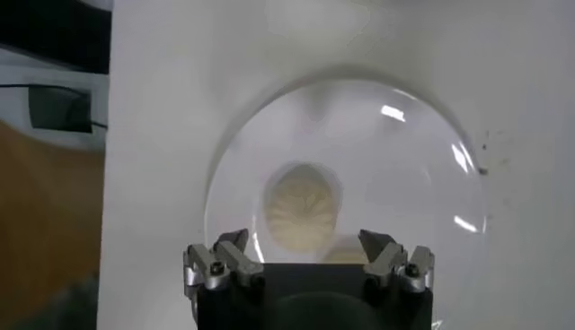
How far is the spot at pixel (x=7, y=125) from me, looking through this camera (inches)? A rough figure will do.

approx. 32 in

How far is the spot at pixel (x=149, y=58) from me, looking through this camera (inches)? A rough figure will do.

approx. 13 in

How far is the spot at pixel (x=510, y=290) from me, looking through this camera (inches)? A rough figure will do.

approx. 14 in

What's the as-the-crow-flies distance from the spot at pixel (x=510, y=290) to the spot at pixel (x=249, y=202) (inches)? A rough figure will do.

approx. 13 in

